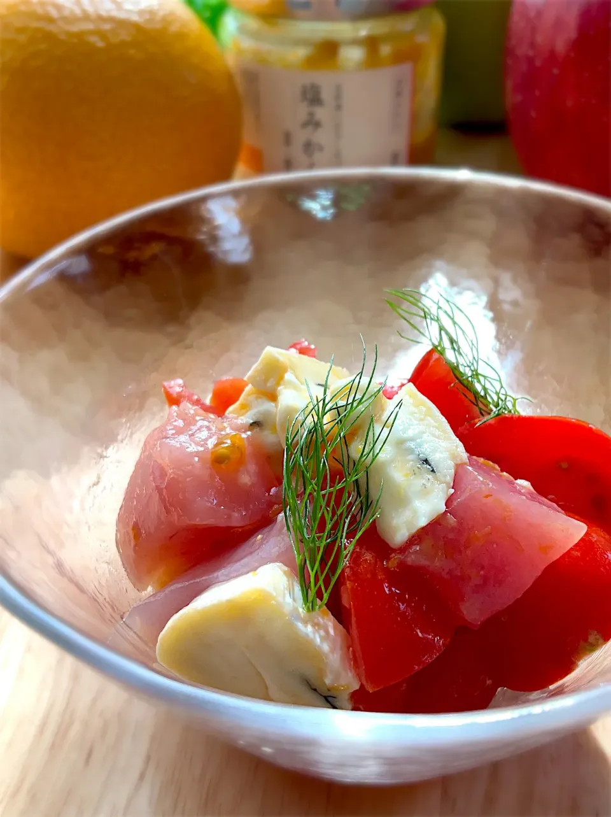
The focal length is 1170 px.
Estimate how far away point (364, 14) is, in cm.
31.5
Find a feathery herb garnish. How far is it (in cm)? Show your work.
Position in the image: (331, 479)
Opposite edges: (310, 609), (363, 344)
Apparent size = sqrt((363 - 310)^2 + (609 - 344)^2) = 270 px
Actual size ≈ 4.6 cm
Depth = focal length * actual size / apparent size = 1170 * 4.6 / 270 = 19.9 cm
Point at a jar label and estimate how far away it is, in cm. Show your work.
Position in the image: (325, 117)
Opposite edges: (245, 118), (410, 115)
Apparent size = sqrt((410 - 245)^2 + (118 - 115)^2) = 165 px
Actual size ≈ 4.8 cm
Depth = focal length * actual size / apparent size = 1170 * 4.8 / 165 = 34.0 cm
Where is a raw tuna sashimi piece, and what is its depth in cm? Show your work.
Position in the image: (489, 542)
Opposite edges: (431, 577), (551, 502)
Apparent size = sqrt((551 - 431)^2 + (577 - 502)^2) = 142 px
Actual size ≈ 2.3 cm
Depth = focal length * actual size / apparent size = 1170 * 2.3 / 142 = 19.0 cm
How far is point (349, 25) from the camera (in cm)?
32.0
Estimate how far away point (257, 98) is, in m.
0.34
